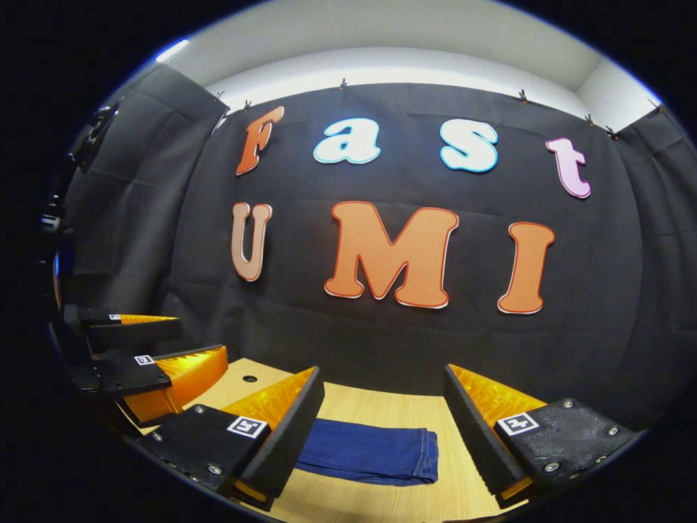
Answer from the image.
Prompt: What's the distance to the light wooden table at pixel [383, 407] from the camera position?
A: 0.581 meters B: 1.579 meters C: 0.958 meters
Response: A

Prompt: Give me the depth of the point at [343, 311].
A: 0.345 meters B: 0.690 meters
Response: B

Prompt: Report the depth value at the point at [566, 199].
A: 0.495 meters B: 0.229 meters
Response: A

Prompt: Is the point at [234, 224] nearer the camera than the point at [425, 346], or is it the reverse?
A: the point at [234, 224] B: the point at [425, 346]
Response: B

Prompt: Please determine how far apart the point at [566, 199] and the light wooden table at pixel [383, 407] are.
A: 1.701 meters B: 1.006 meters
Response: B

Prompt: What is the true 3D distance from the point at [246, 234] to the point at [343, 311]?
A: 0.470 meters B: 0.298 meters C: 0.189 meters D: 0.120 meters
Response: A

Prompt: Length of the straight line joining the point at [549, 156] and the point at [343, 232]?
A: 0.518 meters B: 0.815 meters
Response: B

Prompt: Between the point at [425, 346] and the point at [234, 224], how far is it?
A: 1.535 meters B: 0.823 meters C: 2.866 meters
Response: B

